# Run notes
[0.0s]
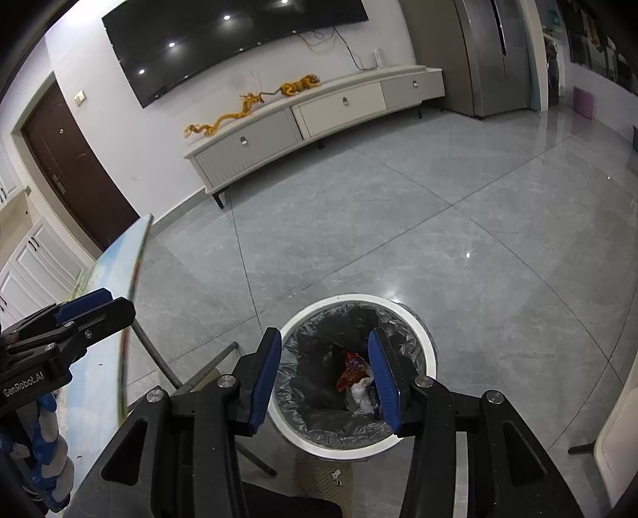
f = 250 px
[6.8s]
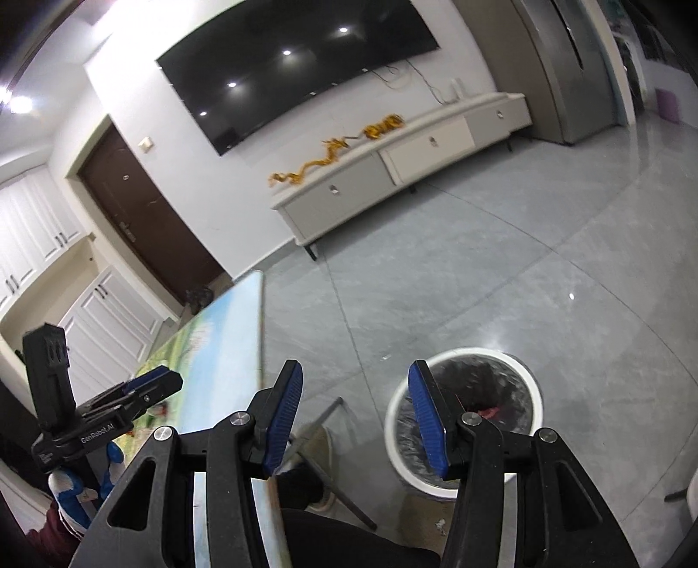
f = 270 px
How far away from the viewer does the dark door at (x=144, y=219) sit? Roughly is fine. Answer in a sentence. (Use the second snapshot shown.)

The z-distance from the camera to the dark door at (x=144, y=219) is 1862 mm.

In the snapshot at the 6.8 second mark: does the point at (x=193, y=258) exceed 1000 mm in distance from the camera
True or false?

True.

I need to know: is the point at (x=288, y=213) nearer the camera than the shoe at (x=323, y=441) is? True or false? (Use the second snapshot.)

False.

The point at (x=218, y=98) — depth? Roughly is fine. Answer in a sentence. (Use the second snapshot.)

The point at (x=218, y=98) lies at roughly 1053 mm from the camera.

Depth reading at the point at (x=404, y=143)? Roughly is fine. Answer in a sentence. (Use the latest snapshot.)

The distance from the camera to the point at (x=404, y=143) is 1279 mm.

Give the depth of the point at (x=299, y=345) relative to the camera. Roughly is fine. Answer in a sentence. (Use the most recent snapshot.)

The point at (x=299, y=345) sits 1077 mm from the camera.

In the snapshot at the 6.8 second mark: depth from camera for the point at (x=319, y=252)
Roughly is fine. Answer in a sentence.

Seen from the camera, the point at (x=319, y=252) lies at a depth of 1573 mm.

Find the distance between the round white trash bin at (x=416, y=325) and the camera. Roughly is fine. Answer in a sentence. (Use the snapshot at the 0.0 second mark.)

From where the picture was taken, the round white trash bin at (x=416, y=325) is about 319 mm away.

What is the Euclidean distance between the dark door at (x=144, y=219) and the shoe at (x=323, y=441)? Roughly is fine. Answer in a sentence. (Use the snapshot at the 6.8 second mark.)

The segment joining the dark door at (x=144, y=219) and the shoe at (x=323, y=441) has a length of 2498 mm.

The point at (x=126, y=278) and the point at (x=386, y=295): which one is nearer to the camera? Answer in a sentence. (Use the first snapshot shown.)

Of the point at (x=126, y=278) and the point at (x=386, y=295), the lower depth value goes to the point at (x=126, y=278).

